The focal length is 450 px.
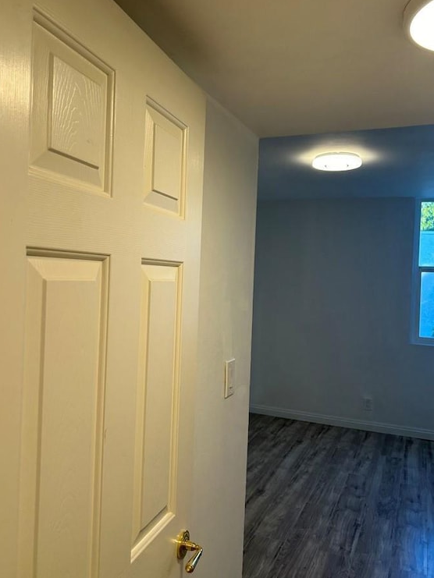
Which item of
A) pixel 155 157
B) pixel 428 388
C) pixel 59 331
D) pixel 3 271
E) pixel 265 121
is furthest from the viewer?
pixel 428 388

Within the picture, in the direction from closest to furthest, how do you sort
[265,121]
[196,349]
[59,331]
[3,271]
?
[3,271]
[59,331]
[196,349]
[265,121]

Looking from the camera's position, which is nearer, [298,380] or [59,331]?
[59,331]

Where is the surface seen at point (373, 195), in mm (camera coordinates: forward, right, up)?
(4627, 1611, 965)

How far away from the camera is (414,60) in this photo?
1.06 meters

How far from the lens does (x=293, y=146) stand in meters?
2.84

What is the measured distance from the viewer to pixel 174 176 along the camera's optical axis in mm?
1007

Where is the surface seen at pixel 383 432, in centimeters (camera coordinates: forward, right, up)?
(478, 175, -151)

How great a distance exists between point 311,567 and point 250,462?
1.45 meters

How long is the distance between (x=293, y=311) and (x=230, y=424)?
360 centimetres

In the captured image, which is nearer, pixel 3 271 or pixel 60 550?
pixel 3 271

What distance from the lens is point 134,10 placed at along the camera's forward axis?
0.92 m

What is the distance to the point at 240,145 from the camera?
1607mm

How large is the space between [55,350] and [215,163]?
3.03ft

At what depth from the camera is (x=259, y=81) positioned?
1.22 m

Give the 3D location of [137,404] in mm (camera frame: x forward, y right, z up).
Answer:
(912, -159, -232)

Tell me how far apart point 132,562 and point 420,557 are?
8.11ft

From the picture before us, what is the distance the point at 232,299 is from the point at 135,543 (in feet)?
2.82

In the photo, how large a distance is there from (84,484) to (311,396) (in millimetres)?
4601

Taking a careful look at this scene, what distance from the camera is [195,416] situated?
53.6 inches

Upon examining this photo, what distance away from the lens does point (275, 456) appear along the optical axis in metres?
4.13

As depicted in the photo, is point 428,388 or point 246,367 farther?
point 428,388

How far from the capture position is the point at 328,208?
4.97 m
